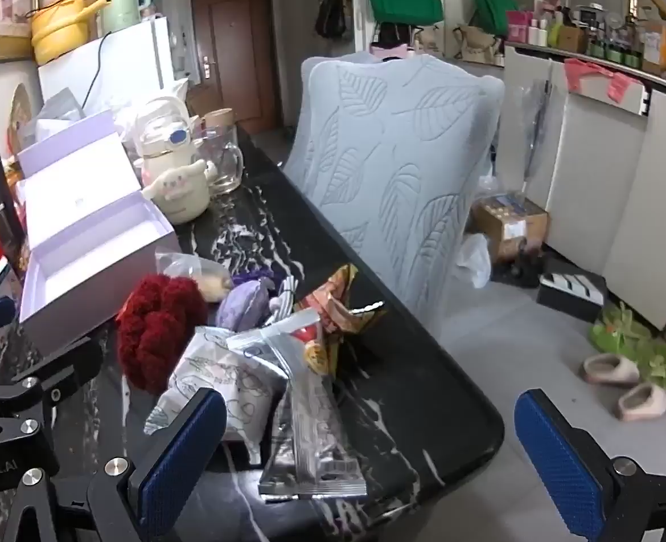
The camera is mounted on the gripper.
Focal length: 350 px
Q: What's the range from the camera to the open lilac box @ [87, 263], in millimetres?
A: 454mm
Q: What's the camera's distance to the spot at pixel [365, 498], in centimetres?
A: 18.4cm
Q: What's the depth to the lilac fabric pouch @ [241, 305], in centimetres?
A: 26.5cm
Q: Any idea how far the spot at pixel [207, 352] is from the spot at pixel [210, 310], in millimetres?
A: 121mm
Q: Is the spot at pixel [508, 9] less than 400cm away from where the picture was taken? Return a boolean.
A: true
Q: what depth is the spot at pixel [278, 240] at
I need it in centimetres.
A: 44.0cm
